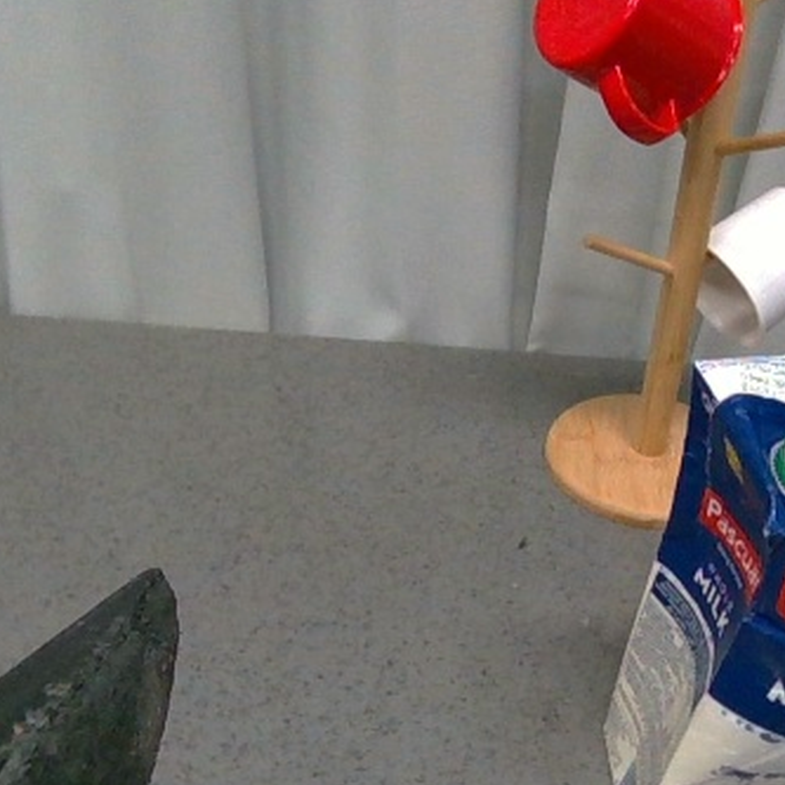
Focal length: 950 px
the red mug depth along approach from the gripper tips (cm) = 34.7
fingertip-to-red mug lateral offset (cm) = right: 6.1
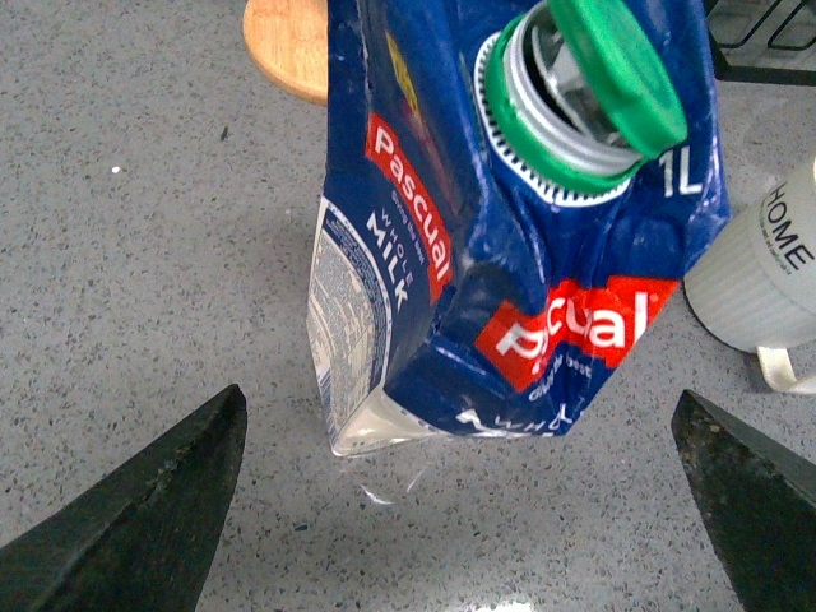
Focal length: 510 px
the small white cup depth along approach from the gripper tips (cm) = 15.0
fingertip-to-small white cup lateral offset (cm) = right: 16.6
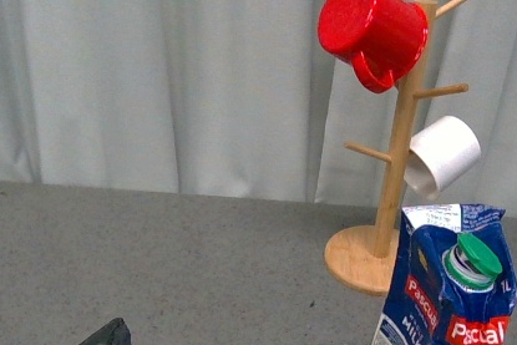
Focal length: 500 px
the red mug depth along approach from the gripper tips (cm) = 34.6
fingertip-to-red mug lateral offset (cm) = right: 5.5
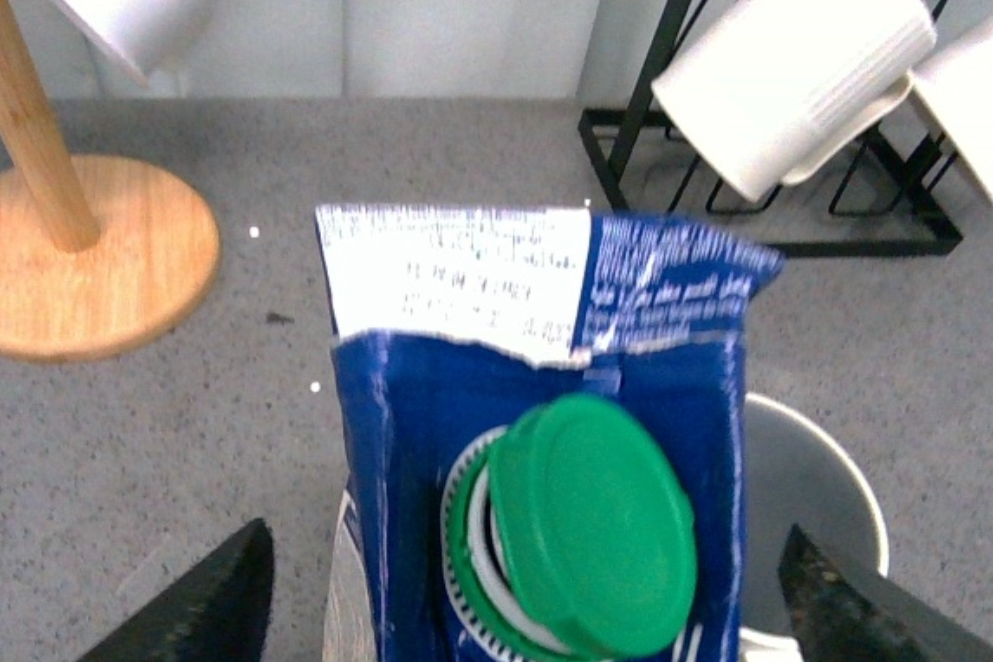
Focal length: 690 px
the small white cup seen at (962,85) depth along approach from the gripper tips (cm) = 29.8
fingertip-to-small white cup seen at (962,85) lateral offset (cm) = right: 24.0
